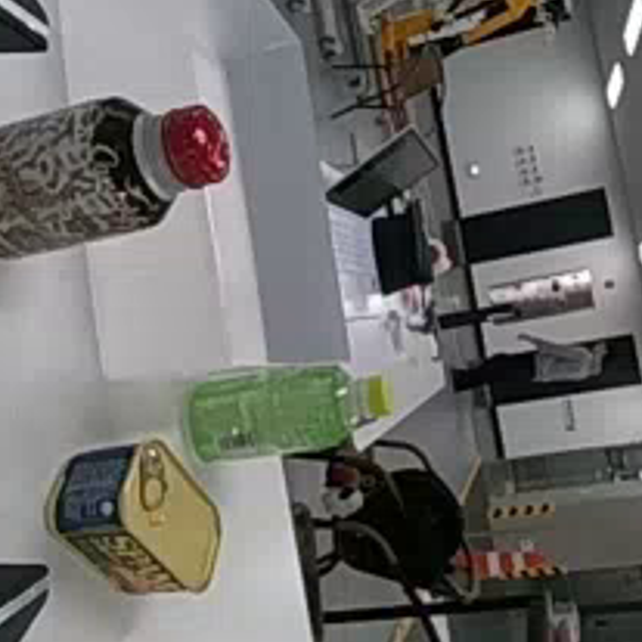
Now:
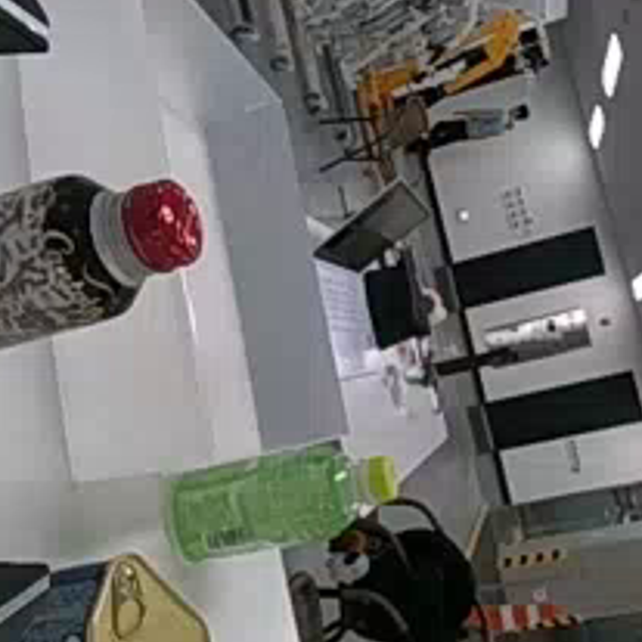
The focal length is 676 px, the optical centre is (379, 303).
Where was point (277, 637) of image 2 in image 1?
[277, 540]
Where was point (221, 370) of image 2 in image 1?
[234, 296]
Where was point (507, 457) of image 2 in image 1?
[503, 412]
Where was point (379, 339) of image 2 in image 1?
[383, 285]
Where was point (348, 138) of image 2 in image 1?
[362, 84]
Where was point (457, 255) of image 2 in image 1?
[466, 210]
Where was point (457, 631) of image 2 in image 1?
[444, 566]
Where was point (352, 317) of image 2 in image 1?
[358, 261]
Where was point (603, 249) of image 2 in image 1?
[612, 211]
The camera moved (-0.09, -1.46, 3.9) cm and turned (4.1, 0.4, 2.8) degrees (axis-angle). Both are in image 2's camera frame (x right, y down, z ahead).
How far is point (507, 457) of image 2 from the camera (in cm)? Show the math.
Same point in image 1: (503, 412)
Lens distortion: small
With the camera's turn undone = (503, 412) rotated by (-4.1, -0.4, -2.8) degrees = (506, 456)
Disparity in x = 506 − 507 = -1 px, too small to triangulate
Depth by eye ≈ 875.6 cm
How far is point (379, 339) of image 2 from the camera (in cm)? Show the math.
Same point in image 1: (383, 285)
Lens distortion: small
With the camera's turn undone = (383, 285) rotated by (-4.1, -0.4, -2.8) degrees = (379, 333)
Disparity in y = 333 − 339 = -6 px, too small to triangulate
Depth by eye ≈ 166.5 cm
